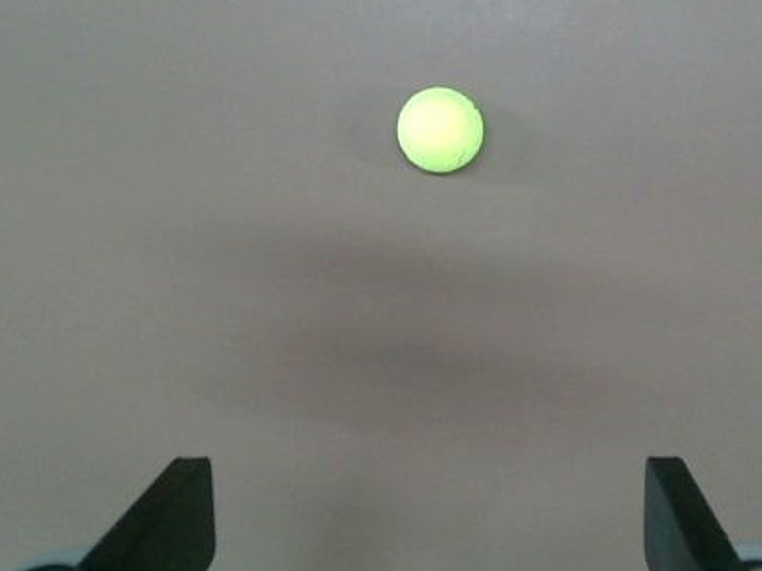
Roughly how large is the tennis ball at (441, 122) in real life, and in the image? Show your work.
True span ≈ 6.6 cm
Edge pixels: (441, 87), (441, 172)
Span in the image = 172 − 87 = 85 px
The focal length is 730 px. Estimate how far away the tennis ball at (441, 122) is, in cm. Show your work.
Distance = focal length × true span ÷ span in the image = 730 × 6.6 ÷ 85 = 56.7 cm
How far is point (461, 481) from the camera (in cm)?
64.0
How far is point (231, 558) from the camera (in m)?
0.66
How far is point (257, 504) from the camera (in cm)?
64.6
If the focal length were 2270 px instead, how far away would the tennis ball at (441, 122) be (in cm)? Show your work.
Distance = focal length × true span ÷ span in the image = 2270 × 6.6 ÷ 85 = 176.3 cm
